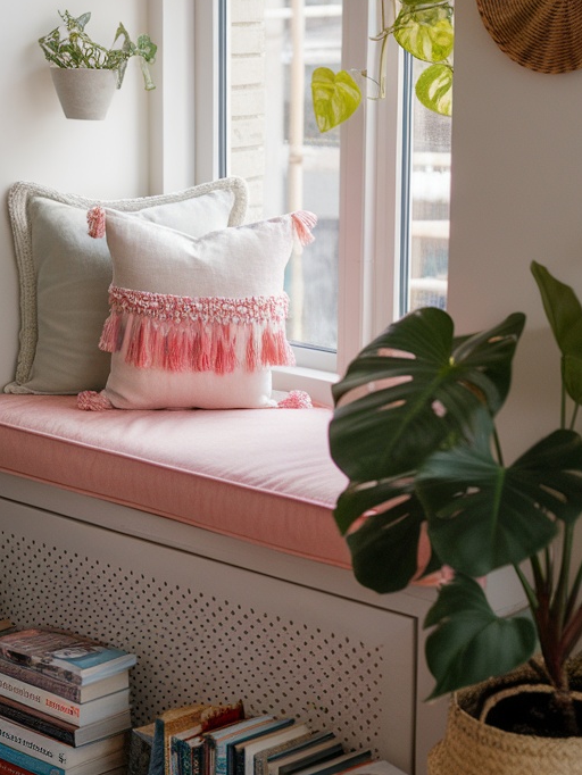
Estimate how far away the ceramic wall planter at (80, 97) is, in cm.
349.8
